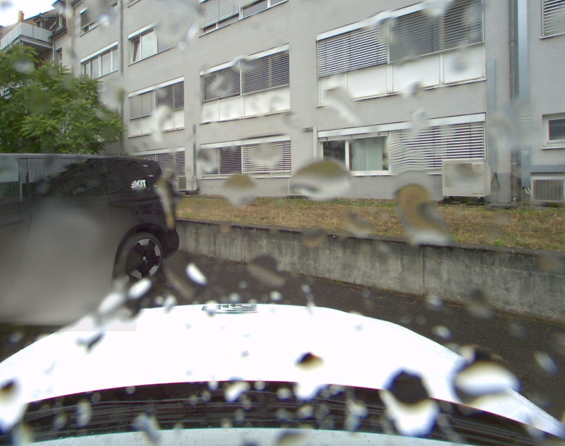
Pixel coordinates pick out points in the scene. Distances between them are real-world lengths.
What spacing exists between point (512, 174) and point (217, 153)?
913cm

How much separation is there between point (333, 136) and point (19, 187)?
8.91 metres

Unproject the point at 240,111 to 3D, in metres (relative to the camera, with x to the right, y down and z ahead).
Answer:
(-1.63, -4.20, 12.43)

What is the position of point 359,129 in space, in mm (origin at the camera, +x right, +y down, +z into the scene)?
(2202, -2749, 10197)

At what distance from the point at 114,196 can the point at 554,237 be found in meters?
5.52

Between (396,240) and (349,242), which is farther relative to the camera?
(349,242)

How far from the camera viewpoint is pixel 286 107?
11.4 meters

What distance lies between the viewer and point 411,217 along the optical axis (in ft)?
20.7

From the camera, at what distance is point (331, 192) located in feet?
35.6

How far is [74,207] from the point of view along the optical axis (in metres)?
3.84

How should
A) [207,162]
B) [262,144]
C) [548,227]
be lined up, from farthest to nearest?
[207,162]
[262,144]
[548,227]

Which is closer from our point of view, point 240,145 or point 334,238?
point 334,238

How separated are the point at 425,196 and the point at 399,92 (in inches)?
112

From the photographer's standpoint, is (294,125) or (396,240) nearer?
(396,240)

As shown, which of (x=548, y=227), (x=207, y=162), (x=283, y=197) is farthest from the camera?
(x=207, y=162)

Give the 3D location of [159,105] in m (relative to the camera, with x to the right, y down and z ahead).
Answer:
(-5.91, -5.51, 14.80)

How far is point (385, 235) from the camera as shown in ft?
16.0

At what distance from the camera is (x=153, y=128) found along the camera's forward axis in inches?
597

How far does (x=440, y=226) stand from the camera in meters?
5.46

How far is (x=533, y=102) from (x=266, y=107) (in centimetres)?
722

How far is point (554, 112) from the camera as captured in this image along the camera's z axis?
26.6 feet

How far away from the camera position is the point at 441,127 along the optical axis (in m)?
9.30

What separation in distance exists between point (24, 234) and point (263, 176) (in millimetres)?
9164
